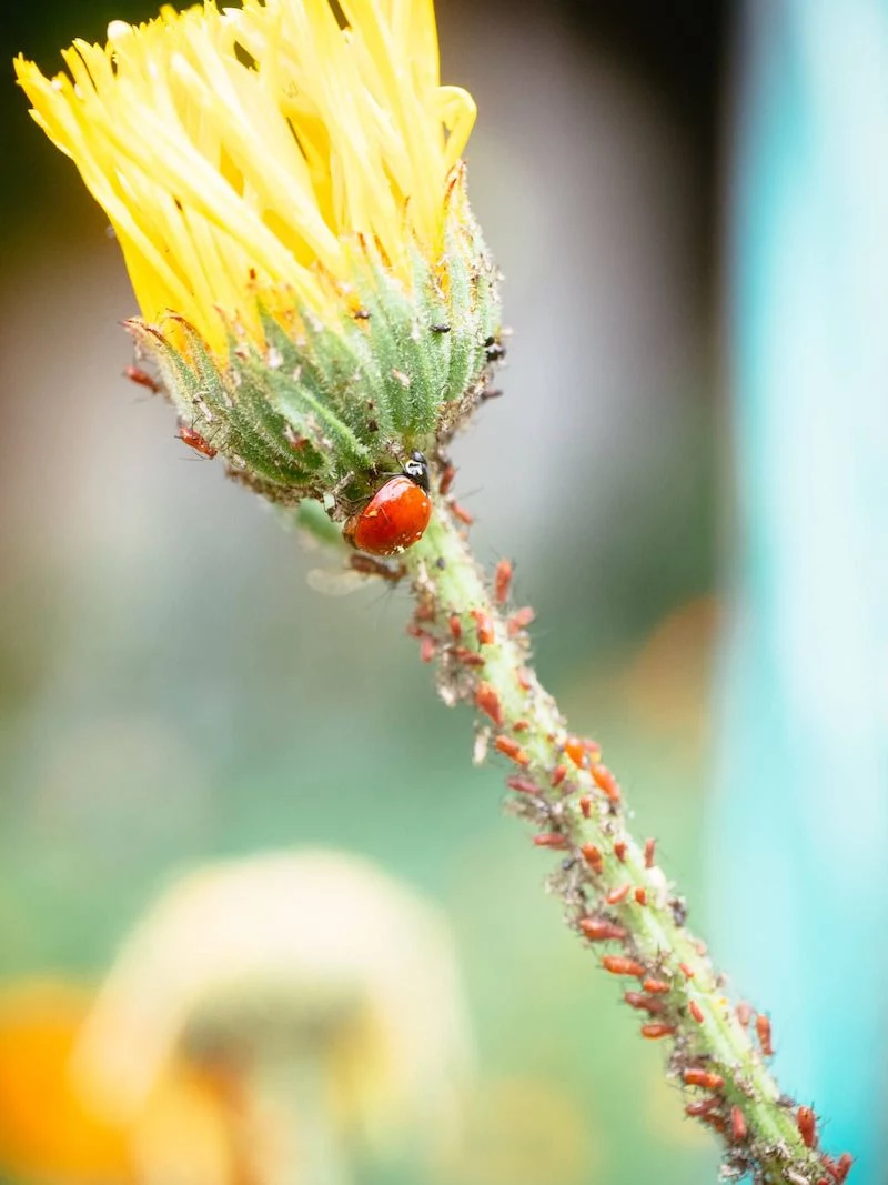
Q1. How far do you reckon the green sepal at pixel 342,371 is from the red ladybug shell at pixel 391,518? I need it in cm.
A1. approx. 0.8 centimeters

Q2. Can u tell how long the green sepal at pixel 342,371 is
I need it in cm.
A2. approx. 1.7 centimeters

